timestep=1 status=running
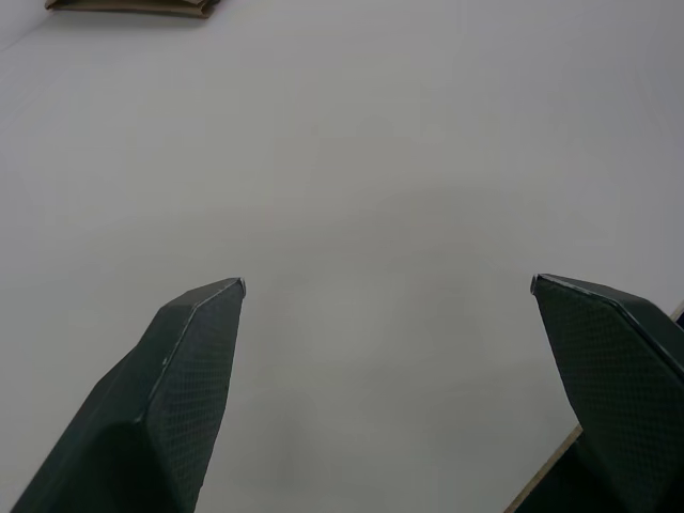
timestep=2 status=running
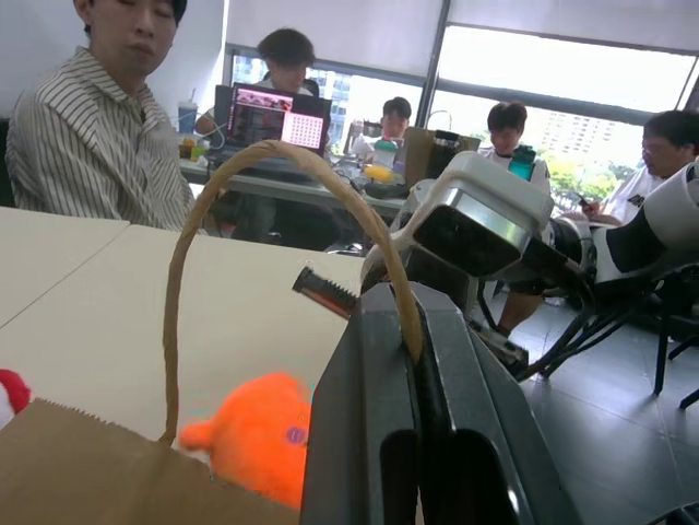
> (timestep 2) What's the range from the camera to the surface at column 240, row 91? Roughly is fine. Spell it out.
one hundred twenty-four centimetres
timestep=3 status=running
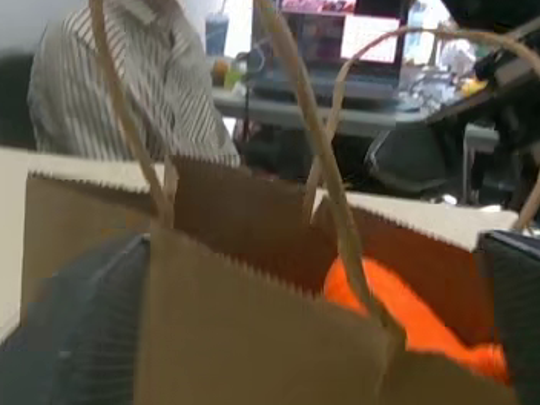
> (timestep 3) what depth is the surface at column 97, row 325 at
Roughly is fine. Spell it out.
seven centimetres
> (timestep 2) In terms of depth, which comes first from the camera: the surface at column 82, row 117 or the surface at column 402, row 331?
the surface at column 402, row 331
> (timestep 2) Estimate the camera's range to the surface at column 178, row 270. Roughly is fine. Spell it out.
thirteen centimetres
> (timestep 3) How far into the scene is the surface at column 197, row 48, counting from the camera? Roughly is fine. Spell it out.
one hundred centimetres
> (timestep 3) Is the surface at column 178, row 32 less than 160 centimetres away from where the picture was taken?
yes
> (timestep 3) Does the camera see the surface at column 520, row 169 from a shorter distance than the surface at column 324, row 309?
no
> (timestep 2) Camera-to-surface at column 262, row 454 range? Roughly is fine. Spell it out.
twenty-one centimetres
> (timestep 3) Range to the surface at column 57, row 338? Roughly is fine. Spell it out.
seven centimetres
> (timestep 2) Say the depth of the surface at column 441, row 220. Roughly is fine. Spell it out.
eighteen centimetres
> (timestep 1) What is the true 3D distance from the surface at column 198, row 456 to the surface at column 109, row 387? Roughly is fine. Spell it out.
two centimetres
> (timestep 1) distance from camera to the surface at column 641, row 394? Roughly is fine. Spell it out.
six centimetres
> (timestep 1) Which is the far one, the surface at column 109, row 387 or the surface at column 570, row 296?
the surface at column 570, row 296
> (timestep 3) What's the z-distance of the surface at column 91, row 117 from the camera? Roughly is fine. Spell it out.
eighty-six centimetres
